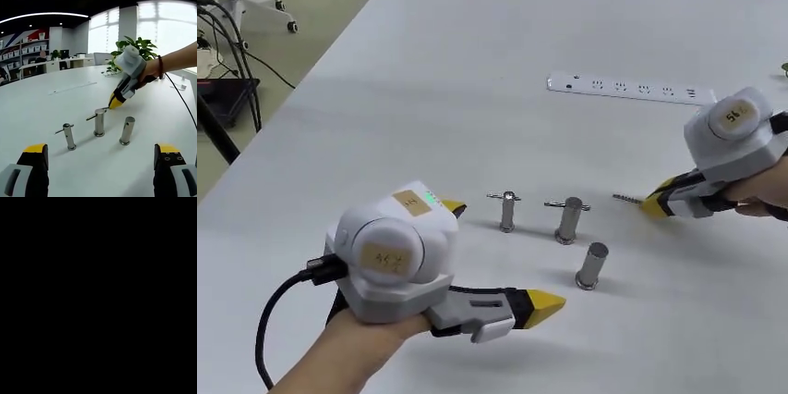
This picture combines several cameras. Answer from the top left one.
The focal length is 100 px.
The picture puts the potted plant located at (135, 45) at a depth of 2.4 feet.
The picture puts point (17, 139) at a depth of 0.6 feet.
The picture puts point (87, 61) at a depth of 11.0 feet.
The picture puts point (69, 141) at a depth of 0.6 feet.
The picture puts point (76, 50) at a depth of 16.8 feet.
